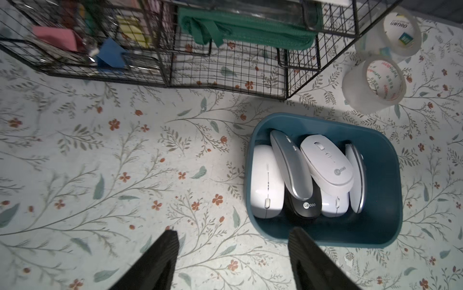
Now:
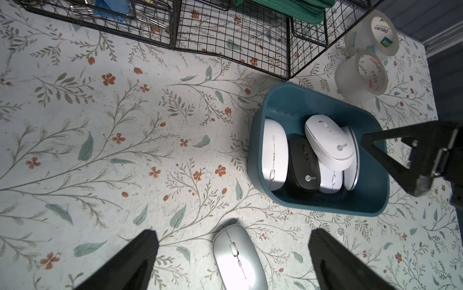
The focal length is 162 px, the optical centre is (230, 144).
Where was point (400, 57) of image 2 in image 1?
[428, 49]
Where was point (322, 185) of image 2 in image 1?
[324, 210]
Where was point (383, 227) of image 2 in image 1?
[403, 250]
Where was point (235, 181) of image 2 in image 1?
[232, 209]
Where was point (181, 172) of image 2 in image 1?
[180, 203]
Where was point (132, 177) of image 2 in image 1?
[137, 211]
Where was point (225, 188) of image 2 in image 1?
[222, 217]
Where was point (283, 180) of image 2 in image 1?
[279, 207]
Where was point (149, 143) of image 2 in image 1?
[151, 179]
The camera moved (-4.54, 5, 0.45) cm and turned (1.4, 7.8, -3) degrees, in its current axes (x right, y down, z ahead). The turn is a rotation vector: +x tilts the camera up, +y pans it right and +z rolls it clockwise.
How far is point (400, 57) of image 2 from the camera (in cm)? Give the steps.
Same point in image 1: (428, 49)
Lens distortion: small, but non-square pixels can throw off triangulation
Depth by eye ≈ 46.6 cm
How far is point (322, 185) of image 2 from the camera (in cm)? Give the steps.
Same point in image 1: (324, 210)
Lens distortion: small, but non-square pixels can throw off triangulation
Depth by eye ≈ 28.1 cm
